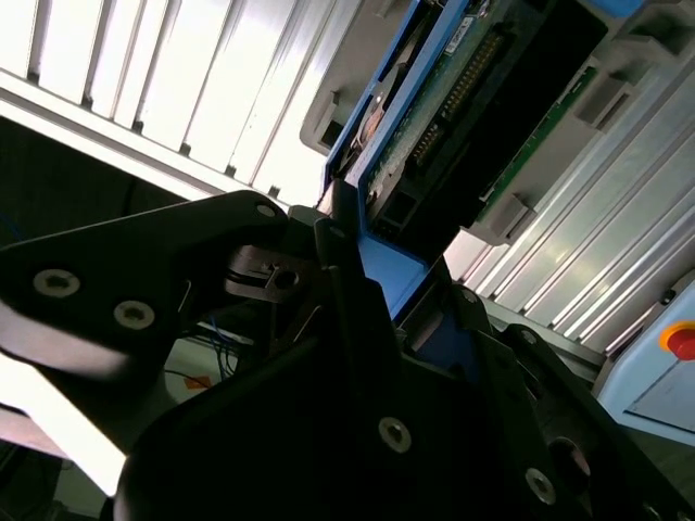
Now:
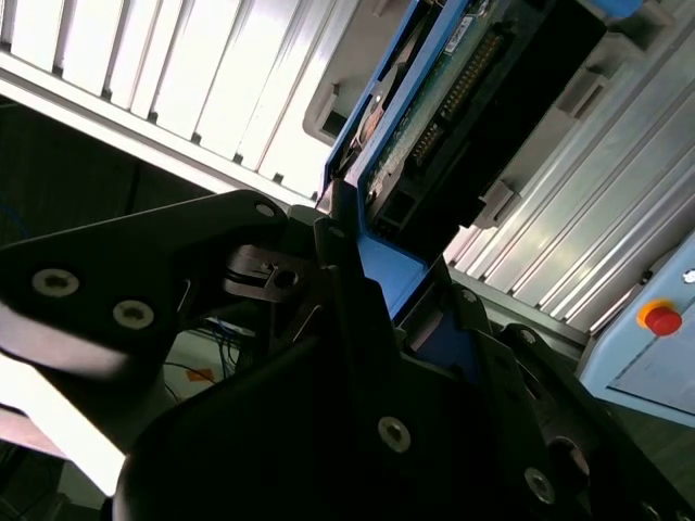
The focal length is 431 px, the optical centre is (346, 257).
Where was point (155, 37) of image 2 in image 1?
[139, 40]
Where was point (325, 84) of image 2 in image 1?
[324, 91]
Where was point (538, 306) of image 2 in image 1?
[551, 326]
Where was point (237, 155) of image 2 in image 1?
[229, 168]
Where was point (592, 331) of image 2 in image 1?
[608, 351]
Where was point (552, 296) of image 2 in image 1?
[566, 315]
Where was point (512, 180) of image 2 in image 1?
[525, 195]
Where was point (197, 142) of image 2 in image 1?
[186, 154]
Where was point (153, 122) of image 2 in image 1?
[138, 132]
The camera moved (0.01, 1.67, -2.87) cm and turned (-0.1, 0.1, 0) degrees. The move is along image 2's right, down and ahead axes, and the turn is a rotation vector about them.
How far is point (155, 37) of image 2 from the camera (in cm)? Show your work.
In image 1: (139, 40)
Lens distortion: small
Corrected for the turn = (139, 40) rotated by (0.1, -0.1, 0) degrees = (138, 39)
Disparity in x = 138 - 155 = -17 px
Pixels from centre = 138 - 346 = -208 px
Depth = (focal length · move right - pixels from centre · move ahead) / disparity = (431 · 0.01 - (-208) · (-2.87)) / (-17) = (4.31 - 596.96) / (-17) = -592.65 / (-17) = 34.9 cm
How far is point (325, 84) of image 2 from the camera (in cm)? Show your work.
In image 1: (324, 91)
Lens distortion: small
Corrected for the turn = (324, 91) rotated by (0.1, -0.1, 0) degrees = (323, 90)
Disparity in y = 90 - 84 = 6 px, too small to triangulate
Estimated depth ≈ 35.4 cm
